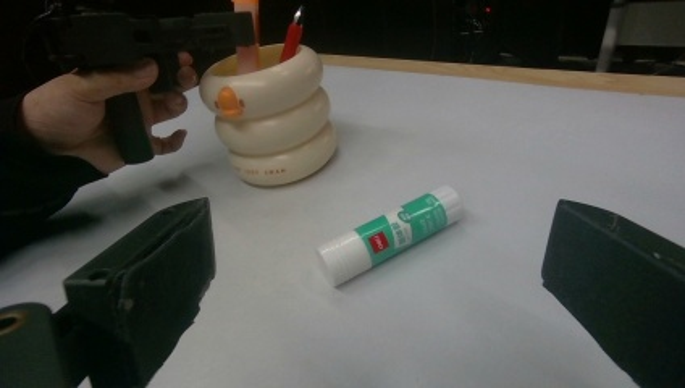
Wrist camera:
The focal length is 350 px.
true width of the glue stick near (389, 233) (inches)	1.0
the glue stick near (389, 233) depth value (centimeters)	20.9
